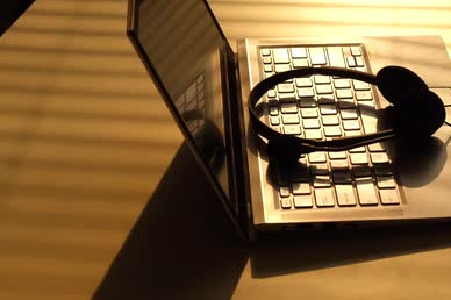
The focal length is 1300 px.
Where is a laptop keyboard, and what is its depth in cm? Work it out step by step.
Position in the image: (328, 123)
Opposite edges: (300, 47), (352, 206)
Apparent size = sqrt((352 - 300)^2 + (206 - 47)^2) = 167 px
Physical size ≈ 15.9 cm
Depth = focal length * physical size / apparent size = 1300 * 15.9 / 167 = 123.8 cm
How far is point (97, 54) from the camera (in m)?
1.339
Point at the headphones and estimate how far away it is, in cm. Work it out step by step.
Position in the image: (393, 88)
Opposite edges: (251, 121), (442, 102)
Apparent size = sqrt((442 - 251)^2 + (121 - 102)^2) = 192 px
Physical size ≈ 17.7 cm
Depth = focal length * physical size / apparent size = 1300 * 17.7 / 192 = 119.8 cm
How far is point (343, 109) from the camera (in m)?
1.259
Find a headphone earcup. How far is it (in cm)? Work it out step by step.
Position in the image: (398, 83)
Opposite edges: (377, 83), (424, 83)
Apparent size = 424 - 377 = 47 px
Physical size ≈ 4.6 cm
Depth = focal length * physical size / apparent size = 1300 * 4.6 / 47 = 127.2 cm
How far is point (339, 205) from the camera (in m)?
1.146
